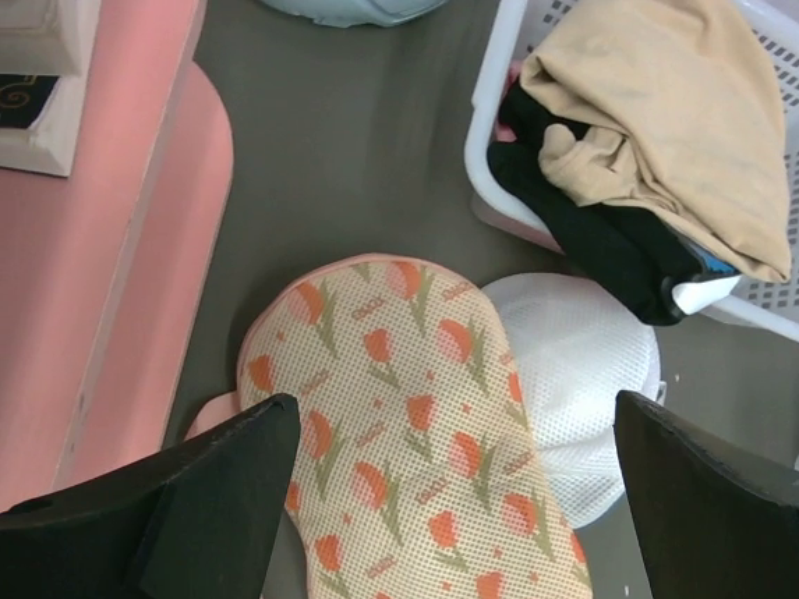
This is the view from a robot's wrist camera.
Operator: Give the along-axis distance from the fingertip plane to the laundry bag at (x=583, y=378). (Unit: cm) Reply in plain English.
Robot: 14.3 centimetres in the pointing direction.
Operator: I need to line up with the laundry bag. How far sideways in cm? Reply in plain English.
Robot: 9.1 centimetres right.
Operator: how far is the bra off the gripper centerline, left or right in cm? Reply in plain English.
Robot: Around 2.3 centimetres left.
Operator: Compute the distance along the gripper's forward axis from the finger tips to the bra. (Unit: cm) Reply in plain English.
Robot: Close to 7.3 centimetres.
